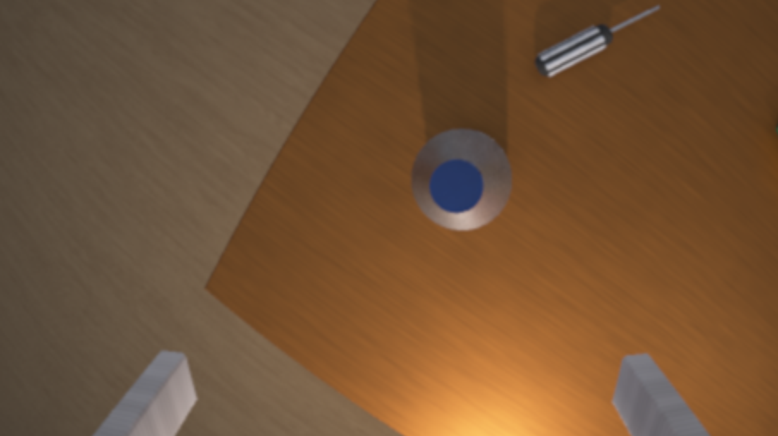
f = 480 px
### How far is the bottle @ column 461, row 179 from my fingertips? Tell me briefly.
The bottle @ column 461, row 179 is located 6.9 in from the end effector's fingertips.

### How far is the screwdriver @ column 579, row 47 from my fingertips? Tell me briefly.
The screwdriver @ column 579, row 47 is located 13.1 in from the end effector's fingertips.

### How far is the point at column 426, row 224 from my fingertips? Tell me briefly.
The point at column 426, row 224 is located 12.4 in from the end effector's fingertips.

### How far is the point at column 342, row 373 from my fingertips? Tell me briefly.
The point at column 342, row 373 is located 14.8 in from the end effector's fingertips.

